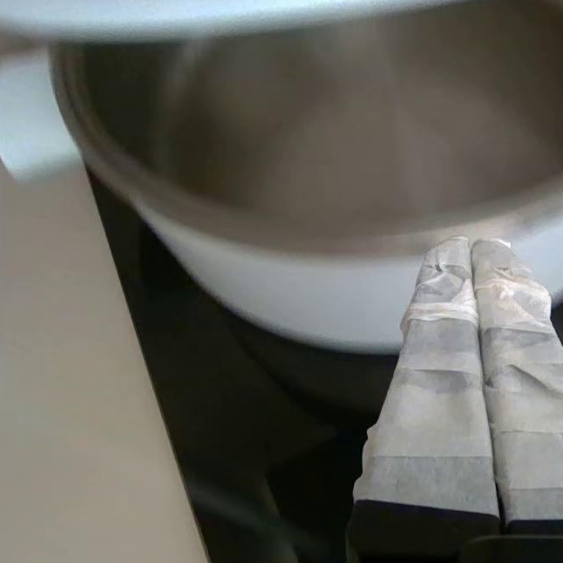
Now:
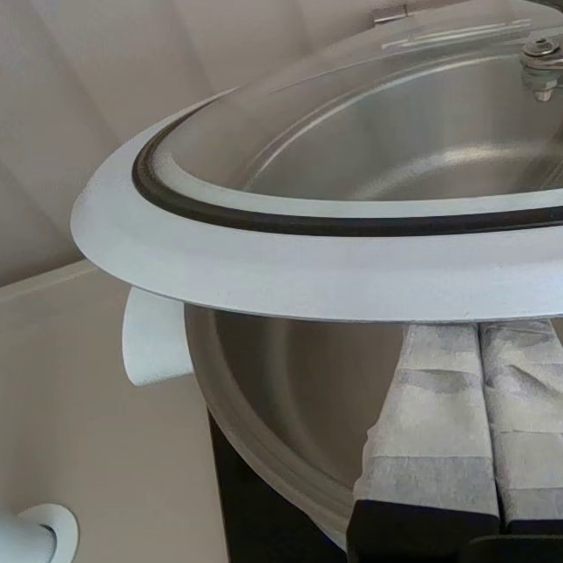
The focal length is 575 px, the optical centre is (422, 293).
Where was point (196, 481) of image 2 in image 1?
[102, 281]
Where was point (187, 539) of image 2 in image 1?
[100, 328]
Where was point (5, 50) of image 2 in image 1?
out of view
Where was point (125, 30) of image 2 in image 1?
out of view
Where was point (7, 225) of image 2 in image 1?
out of view
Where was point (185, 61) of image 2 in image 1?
out of view
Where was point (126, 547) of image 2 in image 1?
[40, 340]
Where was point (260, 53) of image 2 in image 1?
out of view
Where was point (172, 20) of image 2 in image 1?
out of view
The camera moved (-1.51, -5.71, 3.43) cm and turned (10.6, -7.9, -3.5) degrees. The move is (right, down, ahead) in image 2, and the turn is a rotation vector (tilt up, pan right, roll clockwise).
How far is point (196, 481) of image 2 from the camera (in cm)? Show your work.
Same point in image 1: (102, 281)
Lens distortion: small
Corrected for the turn = (102, 281) rotated by (-10.6, 7.9, 3.5) degrees = (195, 369)
Parallax in y = 369 - 481 = -112 px
Pixels from centre = 369 - 293 = 76 px
Depth = (focal length × move down - pixels from centre × move ahead) / parallax = (575 × (-5.71) - 76 × 3.43) / (-112) = (-3283.25 - 260.68) / (-112) = -3543.93 / (-112) = 31.6 cm
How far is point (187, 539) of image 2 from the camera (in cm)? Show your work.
Same point in image 1: (100, 328)
Lens distortion: small
Corrected for the turn = (100, 328) rotated by (-10.6, 7.9, 3.5) degrees = (186, 415)
Parallax in y = 415 - 539 = -124 px
Pixels from centre = 415 - 293 = 122 px
Depth = (focal length × move down - pixels from centre × move ahead) / parallax = (575 × (-5.71) - 122 × 3.43) / (-124) = (-3283.25 - 418.46) / (-124) = -3701.71 / (-124) = 29.9 cm
